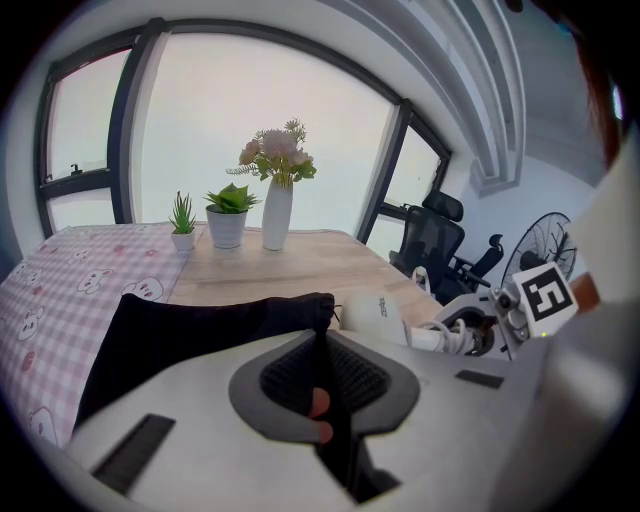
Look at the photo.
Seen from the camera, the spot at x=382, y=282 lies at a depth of 0.41 metres.
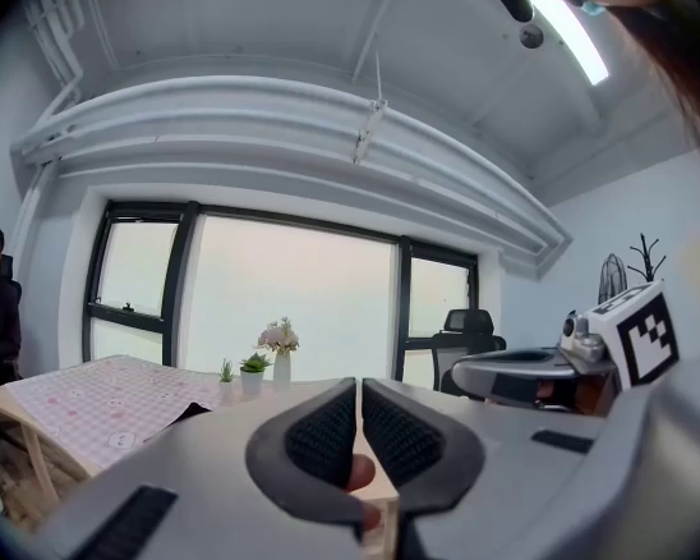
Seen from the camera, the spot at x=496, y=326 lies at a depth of 1.54 metres.
